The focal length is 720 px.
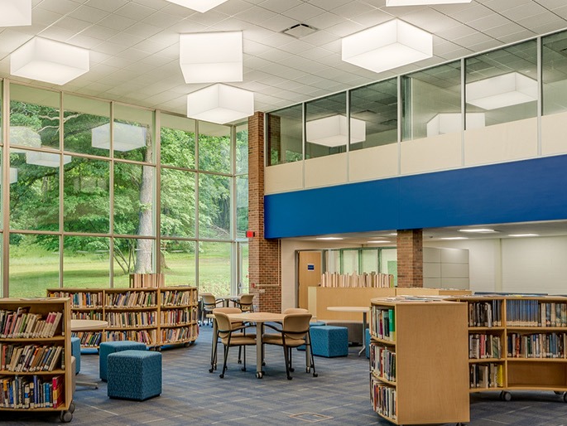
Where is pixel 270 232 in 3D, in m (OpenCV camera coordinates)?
(-0.36, 0.48, 17.93)

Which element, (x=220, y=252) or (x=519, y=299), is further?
(x=220, y=252)

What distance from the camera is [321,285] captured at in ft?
49.4

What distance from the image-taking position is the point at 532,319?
8007 mm

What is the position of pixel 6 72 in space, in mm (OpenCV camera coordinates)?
(-5569, -2838, 13872)

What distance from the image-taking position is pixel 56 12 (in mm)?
10664

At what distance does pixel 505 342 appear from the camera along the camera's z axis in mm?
7825

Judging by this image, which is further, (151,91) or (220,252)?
(220,252)

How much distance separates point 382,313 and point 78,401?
10.6 ft

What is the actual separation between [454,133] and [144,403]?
9018 millimetres

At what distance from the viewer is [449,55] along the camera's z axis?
46.0 feet

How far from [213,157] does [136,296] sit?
26.8 feet

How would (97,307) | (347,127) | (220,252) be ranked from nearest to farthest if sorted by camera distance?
(97,307) → (347,127) → (220,252)

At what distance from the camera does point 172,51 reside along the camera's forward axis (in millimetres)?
12968

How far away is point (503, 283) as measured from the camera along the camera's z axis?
65.0 ft

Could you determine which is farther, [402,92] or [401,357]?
[402,92]

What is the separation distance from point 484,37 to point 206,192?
8229 mm

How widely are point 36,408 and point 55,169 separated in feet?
31.9

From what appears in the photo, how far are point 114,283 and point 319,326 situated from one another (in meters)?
6.66

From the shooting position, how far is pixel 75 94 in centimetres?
1568

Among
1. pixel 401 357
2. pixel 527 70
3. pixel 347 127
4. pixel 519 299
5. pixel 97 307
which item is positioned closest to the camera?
pixel 401 357

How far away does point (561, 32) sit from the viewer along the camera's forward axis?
512 inches

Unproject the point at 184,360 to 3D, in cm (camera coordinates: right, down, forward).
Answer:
(-148, 218, 1059)
